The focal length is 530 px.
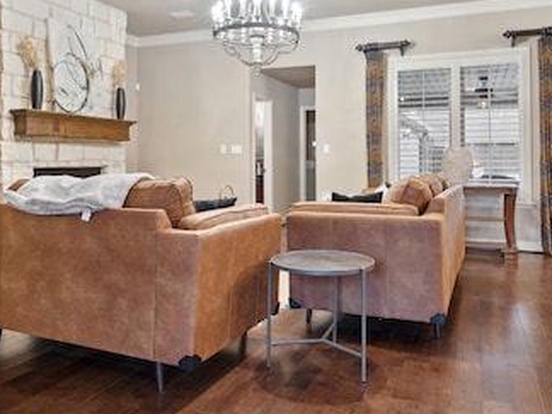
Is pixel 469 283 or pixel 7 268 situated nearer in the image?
pixel 7 268

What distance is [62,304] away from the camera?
102 inches

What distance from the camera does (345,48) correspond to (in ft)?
21.5

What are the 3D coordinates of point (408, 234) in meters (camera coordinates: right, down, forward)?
(0.73, 0.14, 2.95)

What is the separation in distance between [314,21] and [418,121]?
1843mm

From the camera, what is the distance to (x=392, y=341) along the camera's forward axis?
3074 mm

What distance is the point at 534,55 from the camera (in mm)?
5721

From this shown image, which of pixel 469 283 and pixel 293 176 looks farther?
pixel 293 176

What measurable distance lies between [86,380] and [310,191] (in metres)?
7.50

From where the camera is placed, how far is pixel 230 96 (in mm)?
7185

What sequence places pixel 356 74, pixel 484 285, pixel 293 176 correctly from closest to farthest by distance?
pixel 484 285 → pixel 356 74 → pixel 293 176

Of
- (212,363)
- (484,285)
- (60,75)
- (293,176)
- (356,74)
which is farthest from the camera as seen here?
(293,176)

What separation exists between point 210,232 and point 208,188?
16.7 feet

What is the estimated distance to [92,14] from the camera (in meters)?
5.81

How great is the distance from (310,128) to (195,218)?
7.56 metres

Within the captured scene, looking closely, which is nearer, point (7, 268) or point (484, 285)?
point (7, 268)

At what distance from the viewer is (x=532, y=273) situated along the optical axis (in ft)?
15.7

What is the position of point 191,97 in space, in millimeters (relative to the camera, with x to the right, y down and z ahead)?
(-1182, -1541, 7397)

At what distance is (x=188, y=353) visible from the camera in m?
2.32

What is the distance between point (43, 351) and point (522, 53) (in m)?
5.43

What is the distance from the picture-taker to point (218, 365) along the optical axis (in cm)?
270

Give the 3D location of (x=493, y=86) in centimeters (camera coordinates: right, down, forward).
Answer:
(243, -136, 586)

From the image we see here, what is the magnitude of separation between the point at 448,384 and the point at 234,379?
976 mm
